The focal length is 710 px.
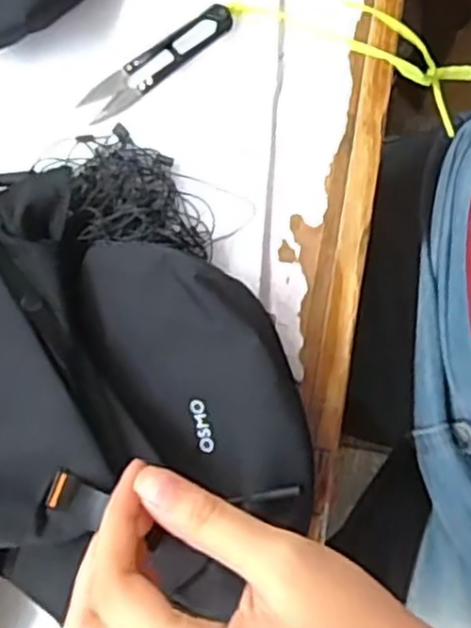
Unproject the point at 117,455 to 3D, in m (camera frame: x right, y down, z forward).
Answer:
(-0.053, 0.061, 0.352)

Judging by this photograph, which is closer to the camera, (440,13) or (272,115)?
(272,115)

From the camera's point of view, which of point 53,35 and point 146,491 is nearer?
point 146,491

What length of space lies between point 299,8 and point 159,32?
85 mm

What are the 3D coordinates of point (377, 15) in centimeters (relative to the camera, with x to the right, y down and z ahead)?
(8.3, -17.4, 38.3)

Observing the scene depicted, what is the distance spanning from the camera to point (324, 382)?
0.393 metres

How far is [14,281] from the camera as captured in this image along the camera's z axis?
0.357 m

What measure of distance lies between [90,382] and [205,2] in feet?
0.727

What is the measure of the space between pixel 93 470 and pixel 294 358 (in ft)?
0.385

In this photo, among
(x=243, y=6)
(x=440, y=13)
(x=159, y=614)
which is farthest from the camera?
(x=440, y=13)

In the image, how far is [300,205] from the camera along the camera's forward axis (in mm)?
395

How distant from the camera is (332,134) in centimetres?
39.5

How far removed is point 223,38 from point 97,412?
0.216 metres

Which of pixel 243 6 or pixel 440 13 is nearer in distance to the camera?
pixel 243 6

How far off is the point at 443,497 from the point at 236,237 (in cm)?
19.3

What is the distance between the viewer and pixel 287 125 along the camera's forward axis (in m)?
0.399

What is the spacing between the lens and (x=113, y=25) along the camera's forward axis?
1.333ft

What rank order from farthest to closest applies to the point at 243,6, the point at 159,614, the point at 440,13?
the point at 440,13
the point at 243,6
the point at 159,614

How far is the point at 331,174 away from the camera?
1.292ft

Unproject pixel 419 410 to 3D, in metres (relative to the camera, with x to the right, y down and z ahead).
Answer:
(0.111, 0.055, 0.439)

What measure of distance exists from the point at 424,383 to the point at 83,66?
0.280m

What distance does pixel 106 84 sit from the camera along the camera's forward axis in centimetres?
40.3

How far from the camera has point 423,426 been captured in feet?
1.425
